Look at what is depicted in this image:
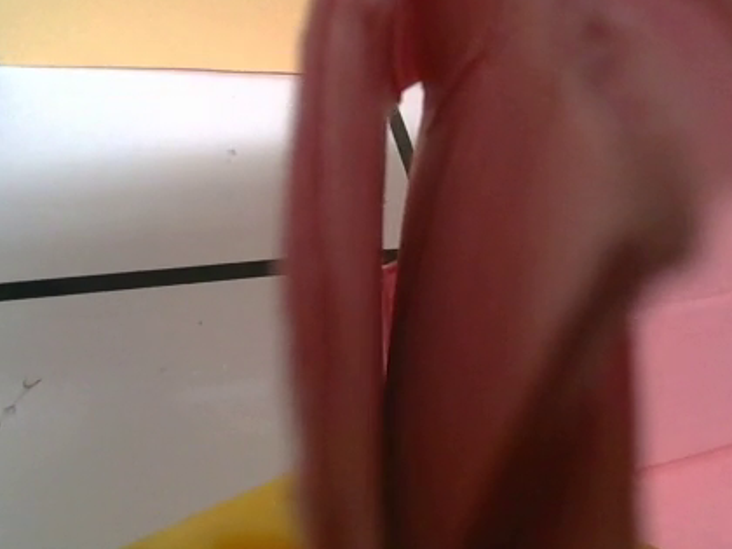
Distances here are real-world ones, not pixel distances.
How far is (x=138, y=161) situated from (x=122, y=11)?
0.112 ft

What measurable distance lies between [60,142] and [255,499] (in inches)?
3.96

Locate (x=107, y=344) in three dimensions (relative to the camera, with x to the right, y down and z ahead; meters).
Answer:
(-0.045, 0.012, 0.122)

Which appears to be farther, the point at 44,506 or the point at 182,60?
the point at 182,60

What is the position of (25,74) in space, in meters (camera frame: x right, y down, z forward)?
(-0.078, -0.046, 0.155)

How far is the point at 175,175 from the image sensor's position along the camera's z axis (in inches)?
5.76

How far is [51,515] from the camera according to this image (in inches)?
4.14

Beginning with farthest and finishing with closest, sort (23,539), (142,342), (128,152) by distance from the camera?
(128,152) > (142,342) > (23,539)

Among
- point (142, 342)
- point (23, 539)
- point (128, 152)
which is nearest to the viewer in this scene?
point (23, 539)

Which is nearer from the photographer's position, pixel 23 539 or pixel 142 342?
pixel 23 539

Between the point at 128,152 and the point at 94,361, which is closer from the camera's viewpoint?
the point at 94,361

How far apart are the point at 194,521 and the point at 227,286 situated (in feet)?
0.210

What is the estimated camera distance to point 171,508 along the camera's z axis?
4.28 inches

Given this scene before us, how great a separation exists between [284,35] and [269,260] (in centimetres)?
5.8

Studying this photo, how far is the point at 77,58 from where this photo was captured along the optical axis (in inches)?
6.17

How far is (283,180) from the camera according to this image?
0.492 feet

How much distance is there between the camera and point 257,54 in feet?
0.536

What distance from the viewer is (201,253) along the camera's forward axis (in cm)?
13.6

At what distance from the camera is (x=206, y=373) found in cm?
12.2

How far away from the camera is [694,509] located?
0.122m

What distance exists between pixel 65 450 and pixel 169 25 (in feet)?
0.309

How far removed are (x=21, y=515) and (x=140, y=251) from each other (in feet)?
0.165

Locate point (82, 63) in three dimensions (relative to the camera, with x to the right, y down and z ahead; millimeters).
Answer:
(-66, -49, 158)
